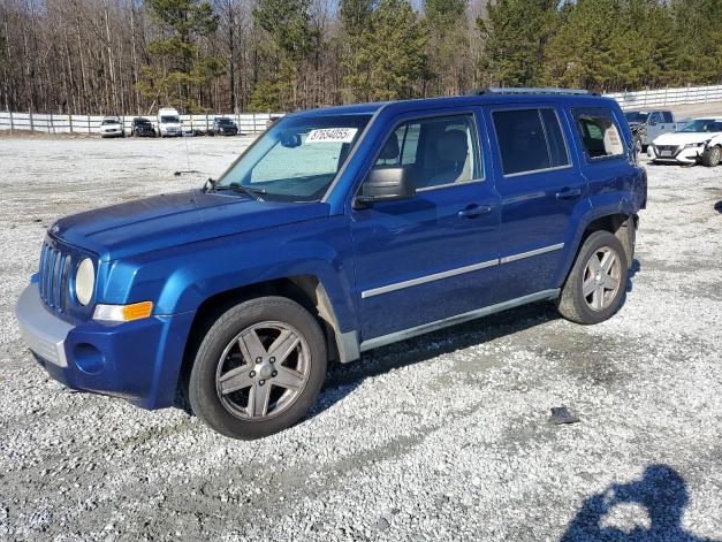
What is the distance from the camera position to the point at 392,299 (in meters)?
3.97

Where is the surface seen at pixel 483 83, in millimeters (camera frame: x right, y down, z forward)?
(14448, -22216, 73050)

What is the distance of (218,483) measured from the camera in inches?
127

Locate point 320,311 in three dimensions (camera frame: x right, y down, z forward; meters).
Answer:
(-0.25, 0.25, 3.78)

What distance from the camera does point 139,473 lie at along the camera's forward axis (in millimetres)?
3317

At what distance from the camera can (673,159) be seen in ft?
61.1

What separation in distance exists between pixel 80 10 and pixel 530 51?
53.1m

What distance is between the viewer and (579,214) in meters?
5.00

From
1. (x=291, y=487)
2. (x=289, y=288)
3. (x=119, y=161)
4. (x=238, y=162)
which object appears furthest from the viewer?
(x=119, y=161)

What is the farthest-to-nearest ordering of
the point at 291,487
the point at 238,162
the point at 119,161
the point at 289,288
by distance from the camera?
the point at 119,161 → the point at 238,162 → the point at 289,288 → the point at 291,487

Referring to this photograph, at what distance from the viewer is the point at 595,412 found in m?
3.89

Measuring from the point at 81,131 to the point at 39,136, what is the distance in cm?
358

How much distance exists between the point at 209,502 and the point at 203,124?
175 feet

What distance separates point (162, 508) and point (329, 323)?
139 cm

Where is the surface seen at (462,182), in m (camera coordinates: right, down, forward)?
(0.70, -0.62, 4.29)

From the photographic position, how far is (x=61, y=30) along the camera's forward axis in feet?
241

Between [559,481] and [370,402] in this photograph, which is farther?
[370,402]

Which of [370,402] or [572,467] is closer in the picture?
[572,467]

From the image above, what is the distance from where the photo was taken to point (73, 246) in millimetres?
3402

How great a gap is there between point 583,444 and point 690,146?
17.6m

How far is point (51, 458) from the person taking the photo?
3456 mm

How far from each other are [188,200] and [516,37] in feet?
216

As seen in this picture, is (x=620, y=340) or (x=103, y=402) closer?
(x=103, y=402)
